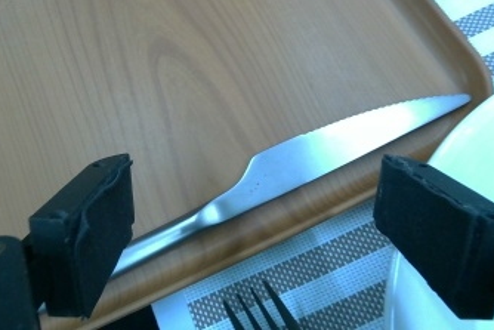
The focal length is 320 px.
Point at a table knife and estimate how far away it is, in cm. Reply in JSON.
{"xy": [327, 156], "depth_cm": 13.8}
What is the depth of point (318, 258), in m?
0.14
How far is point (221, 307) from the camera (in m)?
0.14
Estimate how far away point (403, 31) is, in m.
0.15
